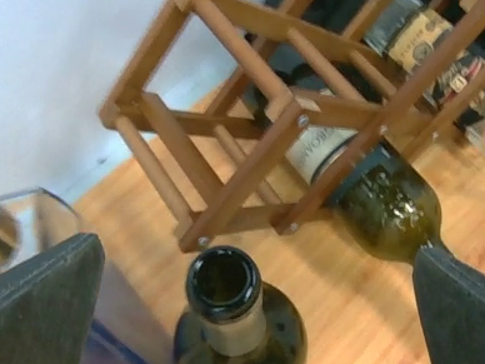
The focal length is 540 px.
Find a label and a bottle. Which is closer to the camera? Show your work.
Label: at (426, 28), depth ≈ 49.9 cm
Bottle: at (239, 329), depth ≈ 21.7 cm
Compare the depths: 21.7 < 49.9
Closer: bottle
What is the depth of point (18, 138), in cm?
47.3
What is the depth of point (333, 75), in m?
0.398
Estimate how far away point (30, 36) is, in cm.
41.8
